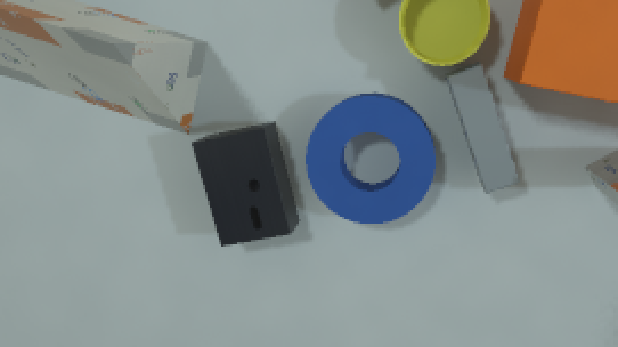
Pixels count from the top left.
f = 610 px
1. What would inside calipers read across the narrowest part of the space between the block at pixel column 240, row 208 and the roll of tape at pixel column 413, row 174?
0.015 meters
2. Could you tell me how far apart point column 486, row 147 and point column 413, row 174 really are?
0.041 meters
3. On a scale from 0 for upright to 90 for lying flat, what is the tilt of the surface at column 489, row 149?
90 degrees
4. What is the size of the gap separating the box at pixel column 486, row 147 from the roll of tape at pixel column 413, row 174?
0.017 meters
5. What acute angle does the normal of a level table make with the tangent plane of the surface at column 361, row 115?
90 degrees
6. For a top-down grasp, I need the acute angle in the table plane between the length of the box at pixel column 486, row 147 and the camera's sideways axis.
68 degrees
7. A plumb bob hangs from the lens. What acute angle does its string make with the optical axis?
16 degrees
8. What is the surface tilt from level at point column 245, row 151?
0 degrees
